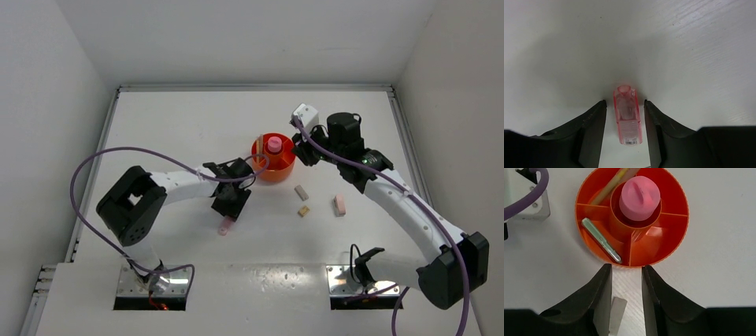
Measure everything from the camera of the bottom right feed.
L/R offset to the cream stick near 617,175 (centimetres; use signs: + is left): +1.3
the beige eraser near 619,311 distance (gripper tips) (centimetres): 22.7
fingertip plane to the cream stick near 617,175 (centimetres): 18.7
